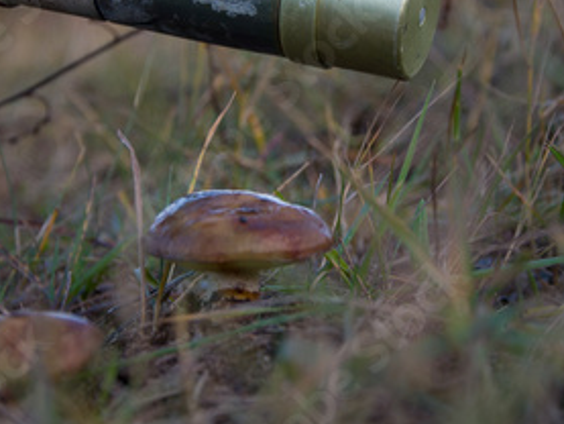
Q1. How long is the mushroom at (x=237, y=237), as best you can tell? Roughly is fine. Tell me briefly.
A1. It measures roughly 3 inches.

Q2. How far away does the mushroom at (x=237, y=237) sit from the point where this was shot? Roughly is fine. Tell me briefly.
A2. About 19 inches from the camera.

